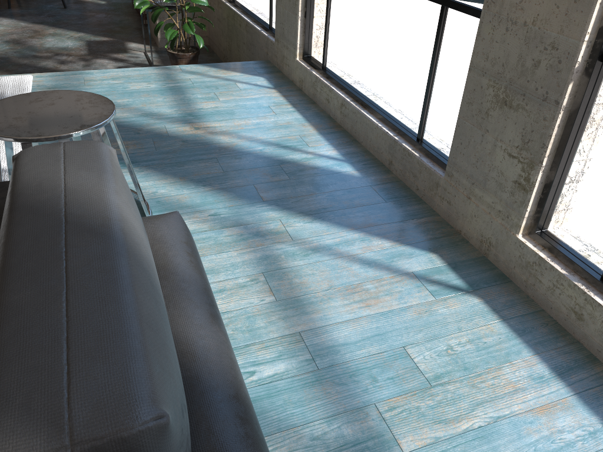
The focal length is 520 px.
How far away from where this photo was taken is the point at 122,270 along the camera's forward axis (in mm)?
792

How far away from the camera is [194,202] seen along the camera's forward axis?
89.5 inches

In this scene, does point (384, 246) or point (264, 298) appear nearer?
point (264, 298)

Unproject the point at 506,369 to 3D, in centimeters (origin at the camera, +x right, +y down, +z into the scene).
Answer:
(61, 43, 156)

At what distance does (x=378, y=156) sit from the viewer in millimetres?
2718

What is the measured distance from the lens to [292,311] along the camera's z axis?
1.73 m

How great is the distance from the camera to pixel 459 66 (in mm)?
2120

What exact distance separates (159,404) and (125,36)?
644 cm

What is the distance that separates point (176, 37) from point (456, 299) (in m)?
3.92

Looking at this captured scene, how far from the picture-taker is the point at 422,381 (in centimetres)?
151

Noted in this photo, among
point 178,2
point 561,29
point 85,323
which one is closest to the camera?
point 85,323

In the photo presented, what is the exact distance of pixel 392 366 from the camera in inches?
61.0

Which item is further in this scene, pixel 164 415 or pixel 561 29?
pixel 561 29

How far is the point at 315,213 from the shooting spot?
2251 mm

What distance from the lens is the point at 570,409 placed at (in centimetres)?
145

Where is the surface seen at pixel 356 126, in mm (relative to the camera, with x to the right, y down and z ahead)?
(306, -552, 2903)

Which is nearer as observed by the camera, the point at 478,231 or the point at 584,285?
the point at 584,285

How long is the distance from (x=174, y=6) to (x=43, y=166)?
180 inches

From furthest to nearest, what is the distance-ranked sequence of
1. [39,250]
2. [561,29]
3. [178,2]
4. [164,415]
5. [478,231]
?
[178,2] > [478,231] > [561,29] > [39,250] > [164,415]

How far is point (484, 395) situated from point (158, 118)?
234cm

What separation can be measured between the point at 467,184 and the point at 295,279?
798 mm

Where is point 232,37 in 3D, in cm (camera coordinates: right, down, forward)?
(-67, -183, 507)

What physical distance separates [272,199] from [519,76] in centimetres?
111
